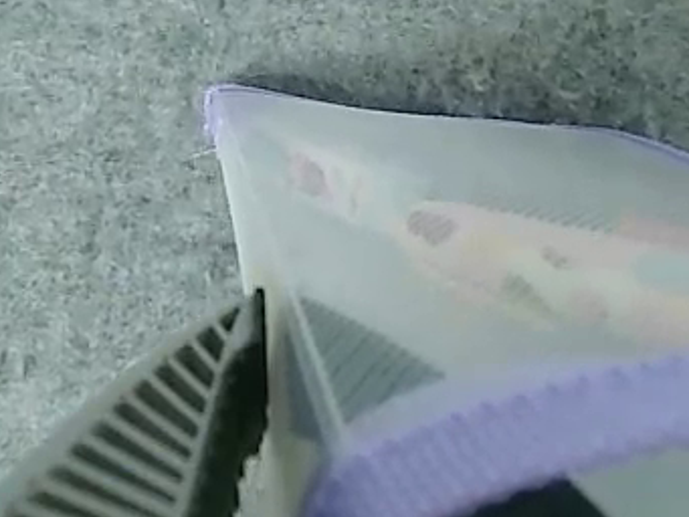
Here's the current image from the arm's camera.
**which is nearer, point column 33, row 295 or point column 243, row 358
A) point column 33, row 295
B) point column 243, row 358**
B)

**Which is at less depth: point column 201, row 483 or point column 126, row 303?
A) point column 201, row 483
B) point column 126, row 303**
A)

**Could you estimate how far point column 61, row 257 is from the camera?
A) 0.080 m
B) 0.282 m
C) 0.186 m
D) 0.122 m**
B)

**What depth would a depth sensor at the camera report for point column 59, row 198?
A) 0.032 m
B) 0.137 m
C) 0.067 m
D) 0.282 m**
D)

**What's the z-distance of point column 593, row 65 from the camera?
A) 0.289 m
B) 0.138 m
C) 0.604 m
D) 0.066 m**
A)

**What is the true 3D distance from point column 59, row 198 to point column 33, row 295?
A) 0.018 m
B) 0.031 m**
B)

